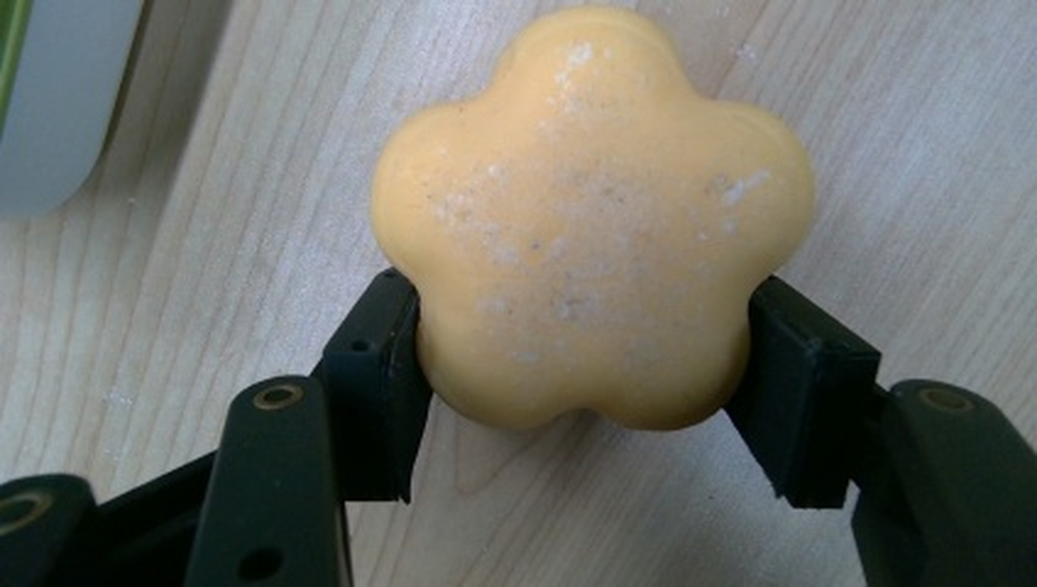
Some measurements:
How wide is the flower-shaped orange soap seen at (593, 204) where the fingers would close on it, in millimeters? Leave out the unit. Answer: 53
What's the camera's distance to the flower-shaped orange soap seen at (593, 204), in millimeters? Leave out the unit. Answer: 61
